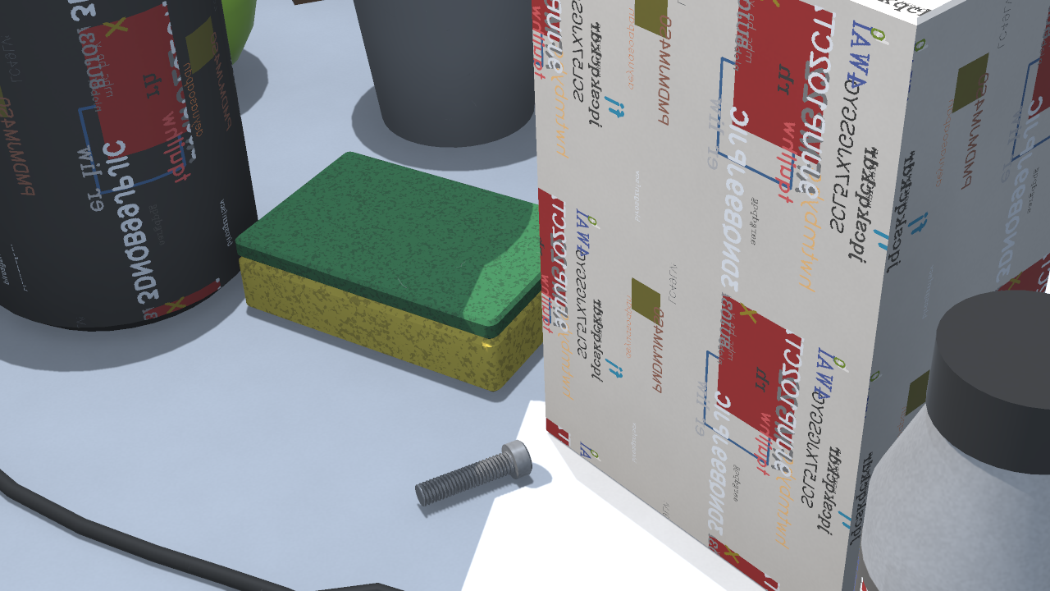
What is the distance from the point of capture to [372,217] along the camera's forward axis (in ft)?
1.407

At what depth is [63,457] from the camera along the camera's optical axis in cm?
38.6

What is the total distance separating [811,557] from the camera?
322 millimetres

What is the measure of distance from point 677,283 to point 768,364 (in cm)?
2.7

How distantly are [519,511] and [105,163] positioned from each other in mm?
144

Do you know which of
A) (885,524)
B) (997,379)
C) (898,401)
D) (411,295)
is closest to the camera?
(997,379)

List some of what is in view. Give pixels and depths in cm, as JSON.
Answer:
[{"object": "sponge", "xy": [404, 268], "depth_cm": 40.7}]

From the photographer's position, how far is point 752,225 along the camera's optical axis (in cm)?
29.1

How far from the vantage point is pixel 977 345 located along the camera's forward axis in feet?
0.754

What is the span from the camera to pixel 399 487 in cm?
37.3

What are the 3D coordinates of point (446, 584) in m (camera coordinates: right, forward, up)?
(-0.018, 0.346, -0.068)

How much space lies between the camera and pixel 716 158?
0.956 ft

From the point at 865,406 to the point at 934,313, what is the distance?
0.023m

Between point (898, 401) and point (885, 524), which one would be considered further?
point (898, 401)

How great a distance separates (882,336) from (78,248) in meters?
0.229

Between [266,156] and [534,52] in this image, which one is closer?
[534,52]

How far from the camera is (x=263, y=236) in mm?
422

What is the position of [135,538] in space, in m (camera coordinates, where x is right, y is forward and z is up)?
(-0.094, 0.356, -0.058)
